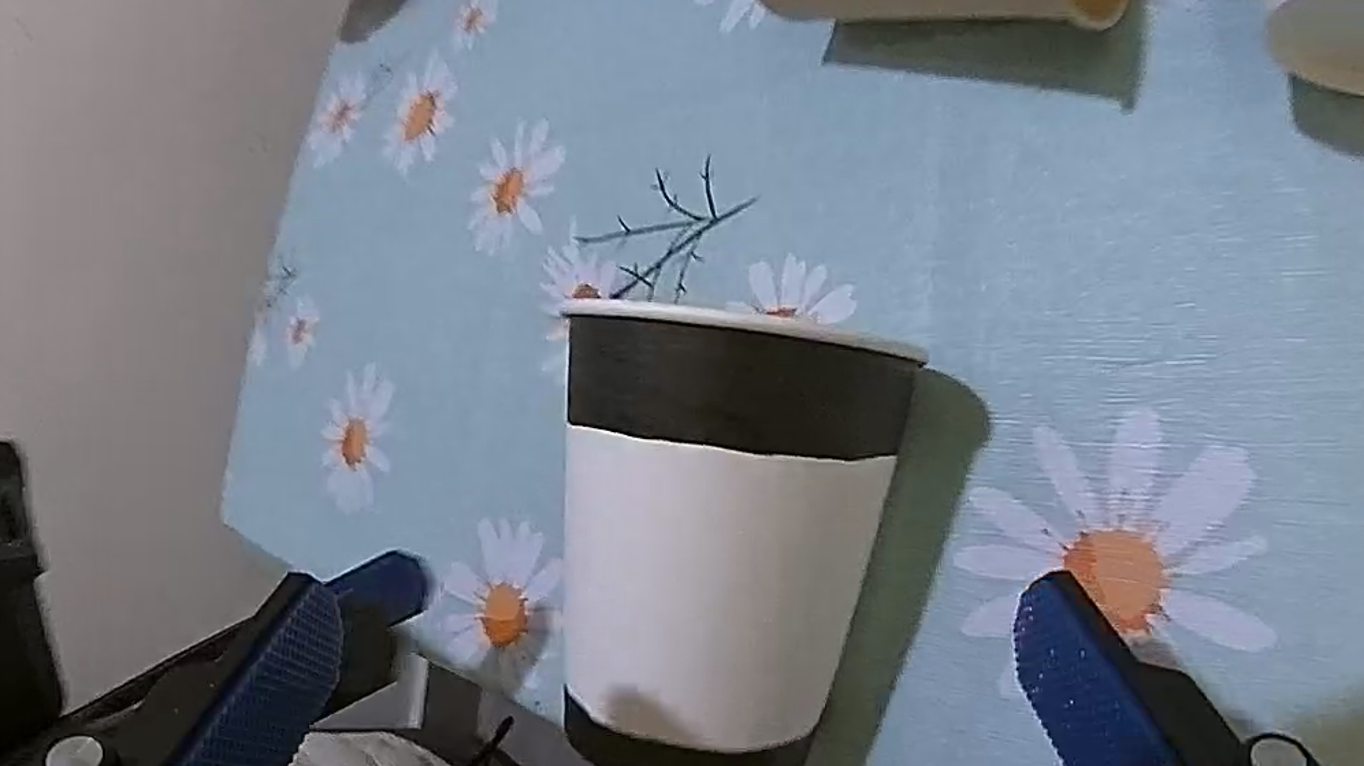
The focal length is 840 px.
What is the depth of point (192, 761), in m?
0.069
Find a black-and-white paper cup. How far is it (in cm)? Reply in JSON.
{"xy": [731, 447], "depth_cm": 14.5}
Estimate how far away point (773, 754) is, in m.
0.161
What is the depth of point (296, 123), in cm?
74.0
